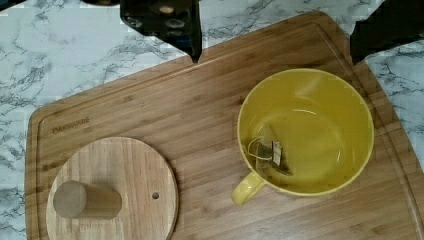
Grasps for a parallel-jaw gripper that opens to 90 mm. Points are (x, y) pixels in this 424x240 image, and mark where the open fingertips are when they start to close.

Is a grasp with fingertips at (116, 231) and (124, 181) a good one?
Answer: No

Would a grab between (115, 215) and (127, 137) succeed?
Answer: No

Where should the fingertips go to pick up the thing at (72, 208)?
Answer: [[81, 232], [98, 173]]

